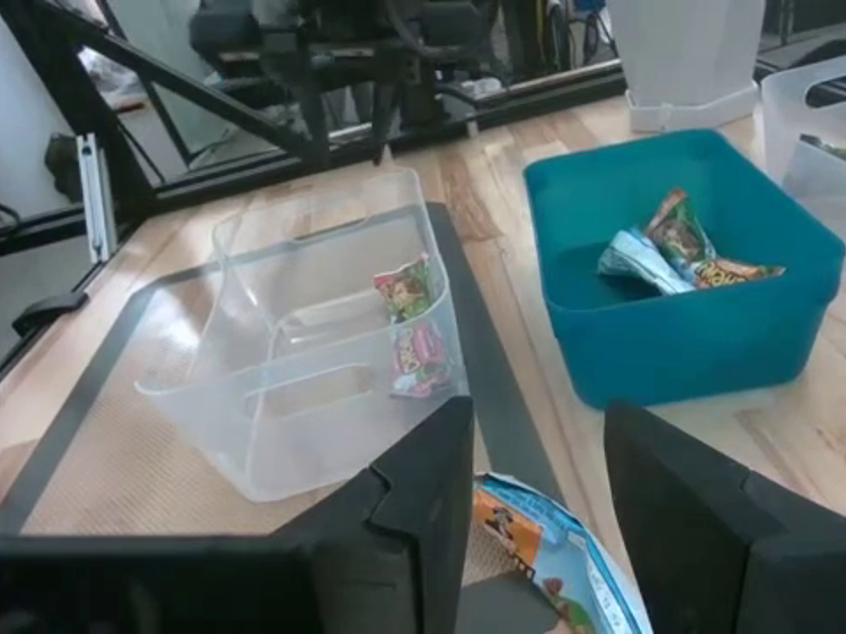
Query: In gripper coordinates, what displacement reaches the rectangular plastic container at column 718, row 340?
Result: 8.9 centimeters right, 4.0 centimeters down, 13.4 centimeters forward
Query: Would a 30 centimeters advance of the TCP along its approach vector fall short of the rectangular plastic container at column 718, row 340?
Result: No
